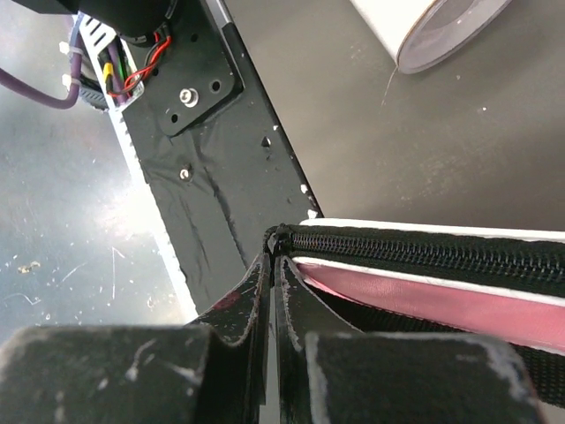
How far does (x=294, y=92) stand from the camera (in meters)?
0.22

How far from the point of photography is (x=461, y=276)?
4.21 inches

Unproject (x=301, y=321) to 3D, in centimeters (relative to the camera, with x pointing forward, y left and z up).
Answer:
(8.0, -0.4, -2.5)

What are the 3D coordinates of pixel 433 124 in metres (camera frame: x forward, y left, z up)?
(0.186, -0.081, 0.049)

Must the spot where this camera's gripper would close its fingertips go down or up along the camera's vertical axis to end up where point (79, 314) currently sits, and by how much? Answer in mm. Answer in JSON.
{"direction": "down", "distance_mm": 71}

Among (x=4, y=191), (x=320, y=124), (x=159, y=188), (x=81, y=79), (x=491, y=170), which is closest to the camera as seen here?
(x=491, y=170)

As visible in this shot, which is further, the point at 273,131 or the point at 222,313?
the point at 273,131

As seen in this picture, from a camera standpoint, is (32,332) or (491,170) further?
(491,170)

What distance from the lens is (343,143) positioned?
207 mm

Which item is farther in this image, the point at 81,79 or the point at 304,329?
the point at 81,79

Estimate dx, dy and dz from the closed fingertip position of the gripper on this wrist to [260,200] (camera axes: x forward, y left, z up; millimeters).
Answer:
(82, 11, 30)

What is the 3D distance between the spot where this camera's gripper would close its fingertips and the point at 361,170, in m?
0.09

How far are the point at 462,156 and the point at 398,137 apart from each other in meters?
0.04

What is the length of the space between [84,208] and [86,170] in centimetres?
3.4

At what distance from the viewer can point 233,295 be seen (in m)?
0.10

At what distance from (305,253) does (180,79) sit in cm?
17.4

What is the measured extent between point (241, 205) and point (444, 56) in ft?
0.49

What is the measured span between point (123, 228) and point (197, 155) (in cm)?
9.6

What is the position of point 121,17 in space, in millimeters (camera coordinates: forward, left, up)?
(229, 108, 132)

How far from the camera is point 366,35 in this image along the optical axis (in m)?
0.20

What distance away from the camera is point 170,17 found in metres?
0.24

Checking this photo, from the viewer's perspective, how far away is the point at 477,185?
0.18m

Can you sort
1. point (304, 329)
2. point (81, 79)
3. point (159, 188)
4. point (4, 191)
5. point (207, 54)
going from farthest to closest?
1. point (4, 191)
2. point (81, 79)
3. point (159, 188)
4. point (207, 54)
5. point (304, 329)

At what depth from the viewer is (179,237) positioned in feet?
0.85

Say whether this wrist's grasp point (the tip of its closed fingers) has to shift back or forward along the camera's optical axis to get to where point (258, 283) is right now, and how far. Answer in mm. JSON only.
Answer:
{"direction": "back", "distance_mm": 42}

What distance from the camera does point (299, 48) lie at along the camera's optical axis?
216 millimetres

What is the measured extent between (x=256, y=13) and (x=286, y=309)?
0.21 metres
